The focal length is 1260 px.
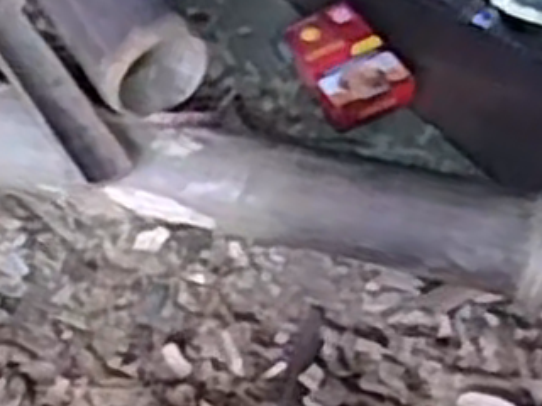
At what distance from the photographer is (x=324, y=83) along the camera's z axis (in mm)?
843

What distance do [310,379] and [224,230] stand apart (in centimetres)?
11.6

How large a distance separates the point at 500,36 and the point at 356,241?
0.22 m

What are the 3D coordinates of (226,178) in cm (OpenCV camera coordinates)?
(-2.7, -1.4, 73.9)

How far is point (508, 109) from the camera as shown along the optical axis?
32.16 inches

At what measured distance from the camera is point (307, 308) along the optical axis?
2.502ft

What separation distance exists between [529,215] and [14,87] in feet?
1.03

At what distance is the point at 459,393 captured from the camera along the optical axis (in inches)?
28.21

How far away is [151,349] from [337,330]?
0.360 feet

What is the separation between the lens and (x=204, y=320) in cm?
75.4

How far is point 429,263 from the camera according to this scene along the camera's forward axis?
737 millimetres

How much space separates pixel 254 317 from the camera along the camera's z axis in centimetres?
75.8

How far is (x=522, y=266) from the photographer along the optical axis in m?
0.72

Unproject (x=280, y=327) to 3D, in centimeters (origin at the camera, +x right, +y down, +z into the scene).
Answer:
(0.5, 7.4, 75.2)

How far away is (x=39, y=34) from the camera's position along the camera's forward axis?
780mm

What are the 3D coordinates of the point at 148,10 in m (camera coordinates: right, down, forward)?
(-0.073, -0.113, 0.740)
